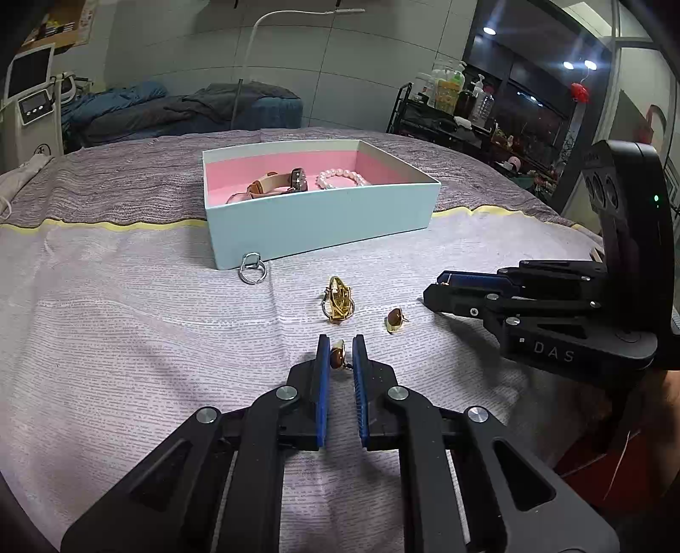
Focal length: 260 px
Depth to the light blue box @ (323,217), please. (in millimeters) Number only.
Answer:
180
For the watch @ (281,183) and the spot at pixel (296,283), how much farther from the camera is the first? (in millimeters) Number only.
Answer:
90
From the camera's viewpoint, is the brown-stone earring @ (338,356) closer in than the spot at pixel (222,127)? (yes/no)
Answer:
yes
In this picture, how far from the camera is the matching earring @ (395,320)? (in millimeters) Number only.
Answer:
147
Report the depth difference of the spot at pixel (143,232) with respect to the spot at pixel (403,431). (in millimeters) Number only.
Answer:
118
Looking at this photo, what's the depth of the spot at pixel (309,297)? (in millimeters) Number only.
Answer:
160
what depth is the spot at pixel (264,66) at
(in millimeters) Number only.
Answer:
1154
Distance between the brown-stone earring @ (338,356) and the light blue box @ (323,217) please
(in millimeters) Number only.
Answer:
99
